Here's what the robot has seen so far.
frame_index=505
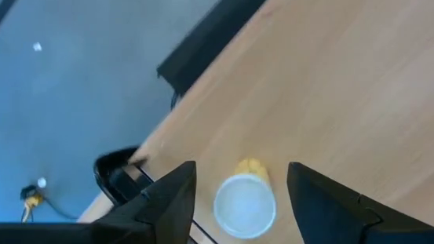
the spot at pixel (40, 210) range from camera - 1312 mm
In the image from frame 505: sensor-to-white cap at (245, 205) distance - 109 mm
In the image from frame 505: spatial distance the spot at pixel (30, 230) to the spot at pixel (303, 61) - 158 mm
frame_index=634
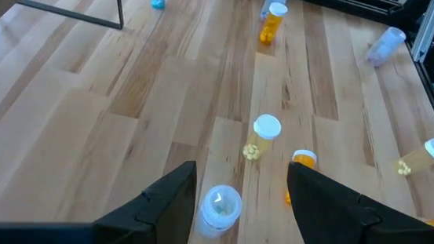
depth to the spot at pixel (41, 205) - 235 mm
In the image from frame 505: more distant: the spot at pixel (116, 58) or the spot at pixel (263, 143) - The spot at pixel (116, 58)
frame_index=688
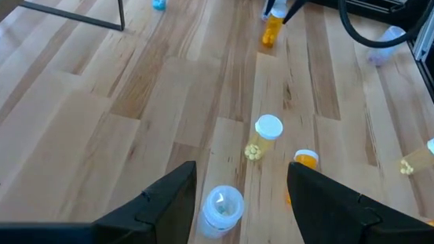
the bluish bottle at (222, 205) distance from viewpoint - 210 mm
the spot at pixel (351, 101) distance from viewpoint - 388 mm
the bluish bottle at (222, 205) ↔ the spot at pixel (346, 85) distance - 314 mm
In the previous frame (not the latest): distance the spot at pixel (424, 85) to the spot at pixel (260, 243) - 433 mm
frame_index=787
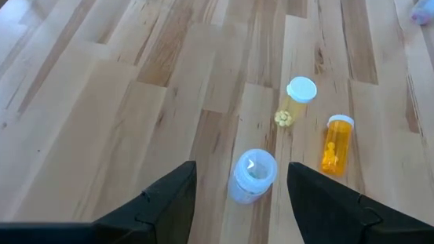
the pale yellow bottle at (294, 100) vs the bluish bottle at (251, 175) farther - The pale yellow bottle
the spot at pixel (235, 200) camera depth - 243 mm
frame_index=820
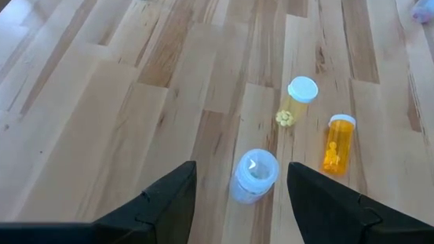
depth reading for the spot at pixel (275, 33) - 361 mm
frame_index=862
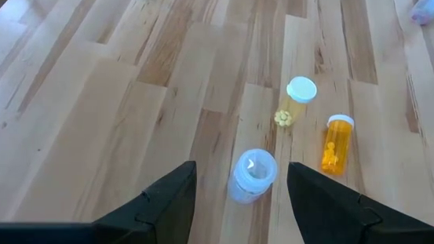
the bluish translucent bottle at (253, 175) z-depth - 201 mm
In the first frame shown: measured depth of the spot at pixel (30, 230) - 34 mm
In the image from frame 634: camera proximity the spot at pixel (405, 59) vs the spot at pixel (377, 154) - The spot at pixel (377, 154)
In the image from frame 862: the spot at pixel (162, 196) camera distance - 71 mm
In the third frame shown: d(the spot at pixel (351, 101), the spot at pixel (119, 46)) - 354 mm
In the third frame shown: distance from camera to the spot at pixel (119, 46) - 365 mm
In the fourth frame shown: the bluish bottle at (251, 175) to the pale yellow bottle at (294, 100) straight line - 89 mm
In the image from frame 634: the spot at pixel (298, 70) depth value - 407 mm
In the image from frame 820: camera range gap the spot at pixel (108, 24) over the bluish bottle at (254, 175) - 139 mm
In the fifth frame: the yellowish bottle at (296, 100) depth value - 242 mm
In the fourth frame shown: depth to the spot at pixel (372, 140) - 291 mm
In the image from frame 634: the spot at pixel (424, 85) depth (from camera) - 451 mm
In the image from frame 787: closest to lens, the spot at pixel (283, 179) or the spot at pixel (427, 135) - The spot at pixel (283, 179)
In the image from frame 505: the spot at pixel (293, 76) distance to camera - 161 mm
